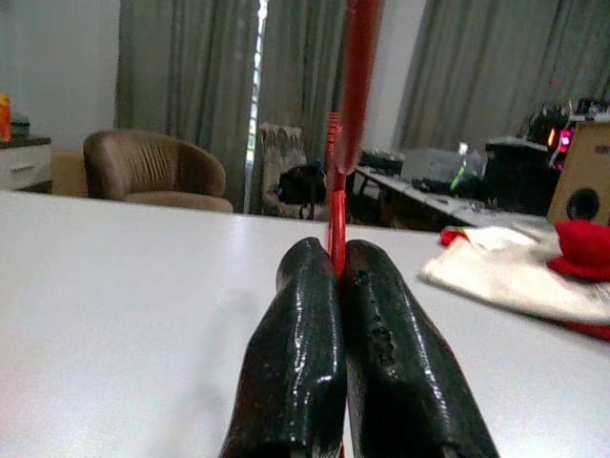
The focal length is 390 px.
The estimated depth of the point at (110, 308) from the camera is 0.34 metres.
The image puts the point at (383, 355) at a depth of 0.06 metres.
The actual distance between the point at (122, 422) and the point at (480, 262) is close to 0.52 metres.
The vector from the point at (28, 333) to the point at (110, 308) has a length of 0.06 metres.
